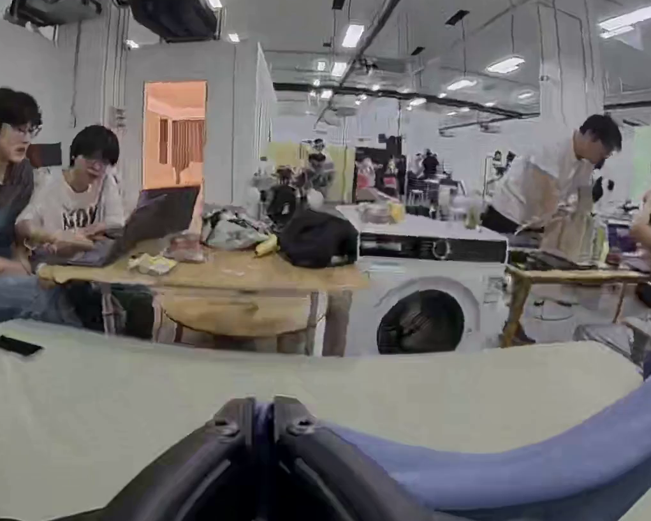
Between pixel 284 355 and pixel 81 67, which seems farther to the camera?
pixel 81 67

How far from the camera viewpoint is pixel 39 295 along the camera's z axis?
0.869 metres

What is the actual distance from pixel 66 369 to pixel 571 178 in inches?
88.34

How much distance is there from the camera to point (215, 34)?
515.8 cm

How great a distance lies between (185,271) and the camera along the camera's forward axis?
0.982 m

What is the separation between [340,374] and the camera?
2.872 ft

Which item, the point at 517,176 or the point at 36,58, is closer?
the point at 517,176

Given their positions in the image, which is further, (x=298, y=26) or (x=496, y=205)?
(x=298, y=26)

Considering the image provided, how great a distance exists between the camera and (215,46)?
17.054 feet

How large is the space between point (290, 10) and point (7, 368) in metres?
8.699

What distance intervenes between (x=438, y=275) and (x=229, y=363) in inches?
30.72

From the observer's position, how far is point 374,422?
70.0 centimetres

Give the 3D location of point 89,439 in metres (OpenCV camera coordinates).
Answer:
(-0.398, 0.328, 0.496)

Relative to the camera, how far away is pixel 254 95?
5.610 m

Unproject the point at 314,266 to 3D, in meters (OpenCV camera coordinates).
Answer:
(-0.035, 0.018, 1.147)

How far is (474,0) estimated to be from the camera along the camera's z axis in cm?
660.1

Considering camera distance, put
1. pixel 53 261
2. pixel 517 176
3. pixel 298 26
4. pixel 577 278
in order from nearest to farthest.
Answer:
pixel 53 261 < pixel 577 278 < pixel 517 176 < pixel 298 26

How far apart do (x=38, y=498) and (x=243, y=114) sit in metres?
6.068

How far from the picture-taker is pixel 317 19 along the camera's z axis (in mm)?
7202

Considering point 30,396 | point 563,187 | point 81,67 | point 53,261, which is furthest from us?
point 81,67

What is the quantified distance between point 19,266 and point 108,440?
2.525 feet

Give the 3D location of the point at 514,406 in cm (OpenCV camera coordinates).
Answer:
(45.7, 34.1, 75.8)

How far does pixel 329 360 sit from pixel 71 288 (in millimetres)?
878
